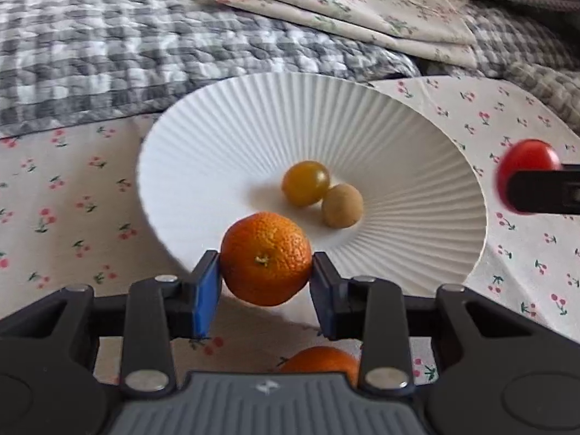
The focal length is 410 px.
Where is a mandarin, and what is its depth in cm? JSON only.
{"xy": [264, 250], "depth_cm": 13.8}
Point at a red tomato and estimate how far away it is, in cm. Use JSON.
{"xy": [528, 153], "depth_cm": 16.5}
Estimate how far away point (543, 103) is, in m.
0.39
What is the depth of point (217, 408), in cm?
5.5
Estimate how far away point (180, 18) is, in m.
0.36
